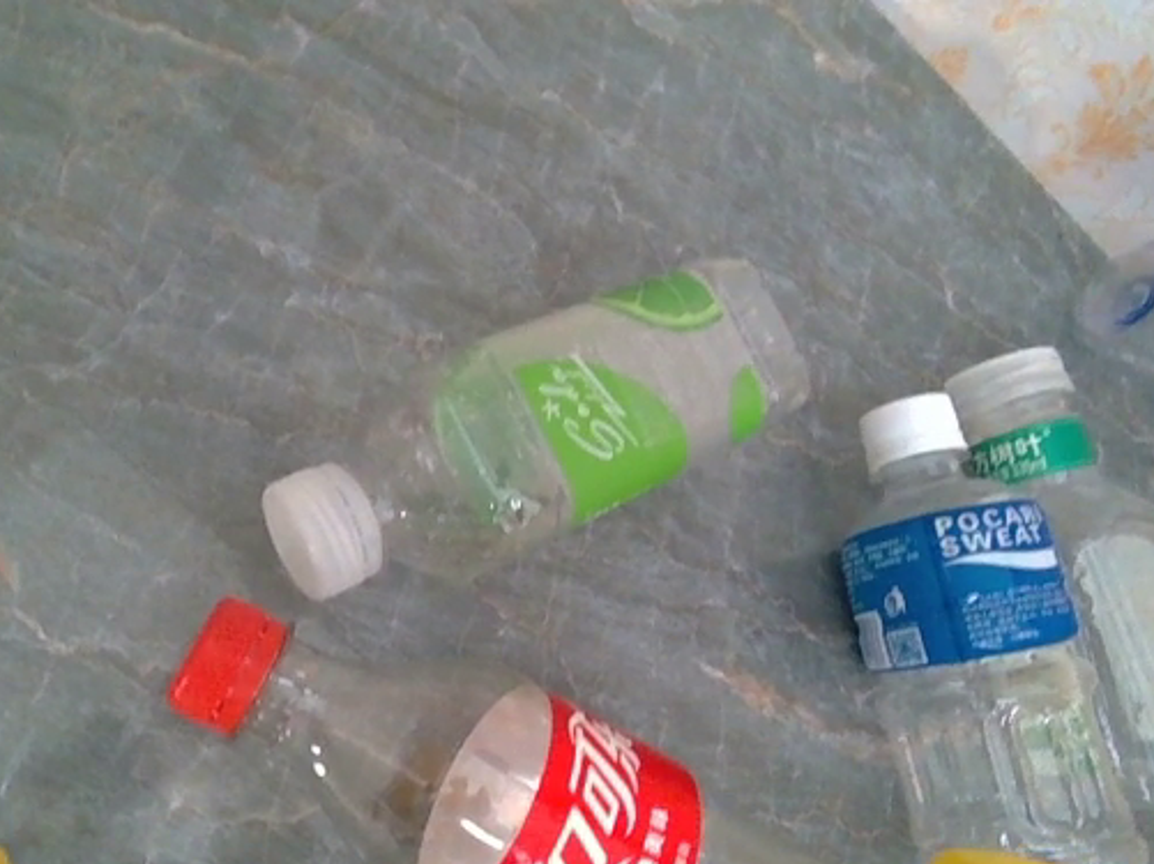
If detections are sorted by top-left-origin y in ascending order, which comes first, the blue-labelled bottle located at x=954, y=574 or the white-labelled bottle located at x=581, y=408?
The white-labelled bottle.
With scissors working down from the picture's top, which of the blue-labelled bottle located at x=954, y=574 or the white-labelled bottle located at x=581, y=408 do they reach first?
The white-labelled bottle.
For someone standing across from the camera and looking straight back at it, is the blue-labelled bottle located at x=954, y=574 to the right or left of the white-labelled bottle located at x=581, y=408?
Left.
To switch this shot from landscape to portrait, suppose you rotate it a quarter turn to the right, clockwise. Would the blue-labelled bottle located at x=954, y=574 then sit below or above the white-labelled bottle located at x=581, y=408?
Below.
